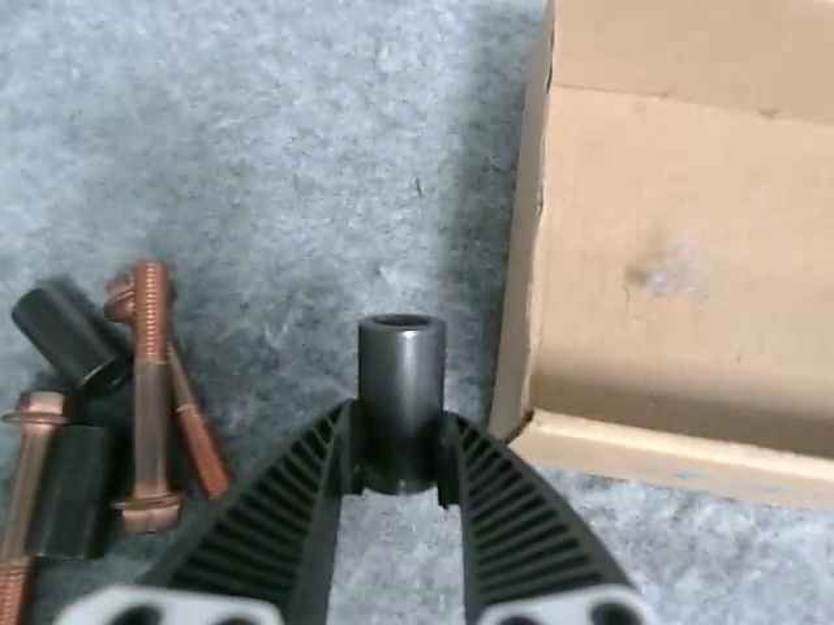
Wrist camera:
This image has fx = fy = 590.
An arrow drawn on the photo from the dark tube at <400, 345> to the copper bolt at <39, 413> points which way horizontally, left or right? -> Left.
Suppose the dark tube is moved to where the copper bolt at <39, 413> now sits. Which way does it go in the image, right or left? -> Left.
